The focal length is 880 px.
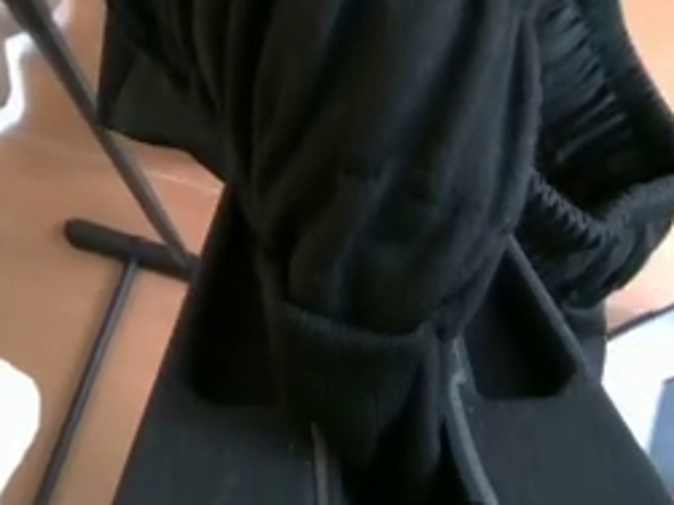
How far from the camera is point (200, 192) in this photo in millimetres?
1353

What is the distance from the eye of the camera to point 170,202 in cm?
134.4

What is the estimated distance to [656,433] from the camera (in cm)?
100.4

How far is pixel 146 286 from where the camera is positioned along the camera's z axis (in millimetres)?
1319

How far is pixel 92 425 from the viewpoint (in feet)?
4.136

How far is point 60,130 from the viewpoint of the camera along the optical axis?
1.393 metres
